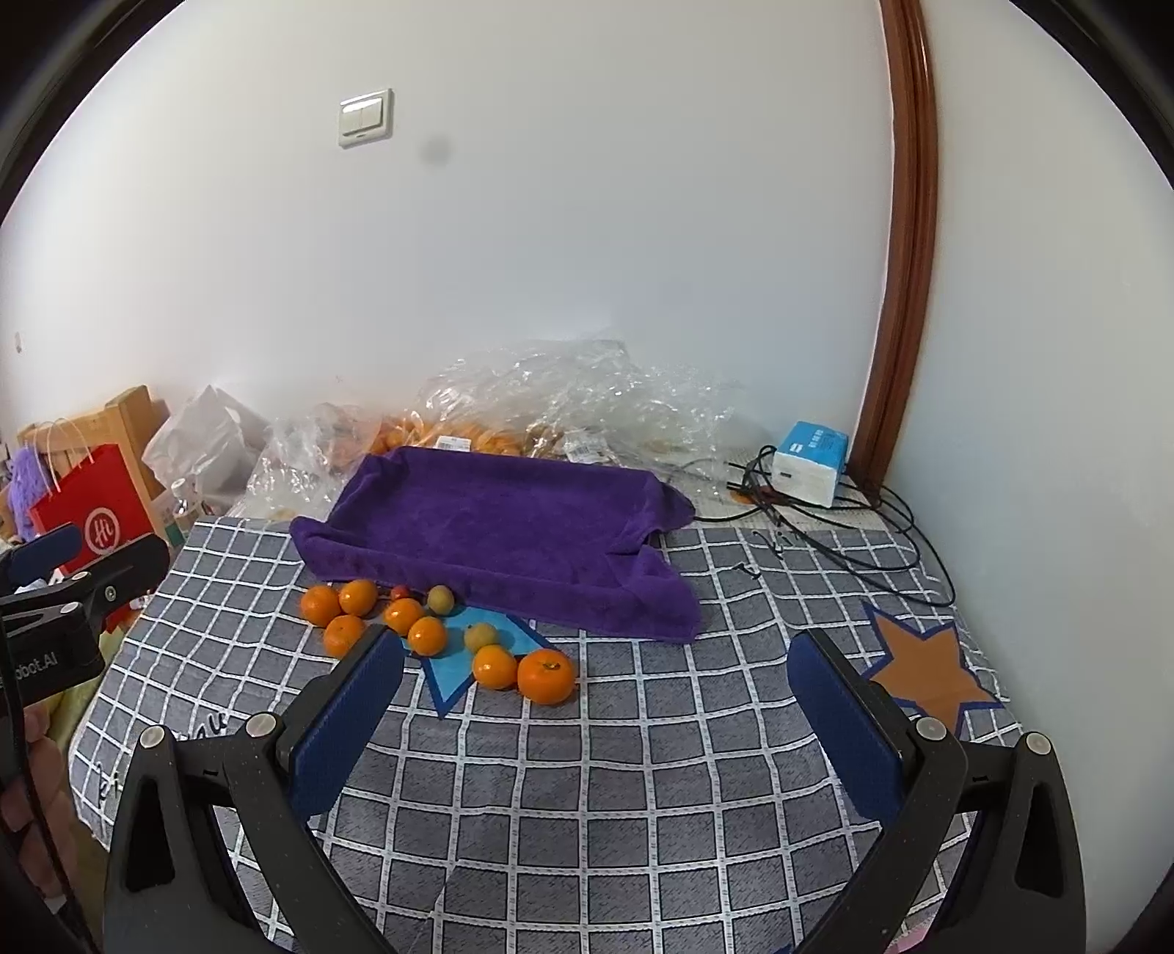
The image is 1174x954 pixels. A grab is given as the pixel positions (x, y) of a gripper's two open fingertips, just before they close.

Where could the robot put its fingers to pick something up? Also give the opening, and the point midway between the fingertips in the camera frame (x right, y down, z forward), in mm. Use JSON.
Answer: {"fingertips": [[473, 700], [519, 645]], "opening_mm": 61, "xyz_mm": [-74, 130, 318]}

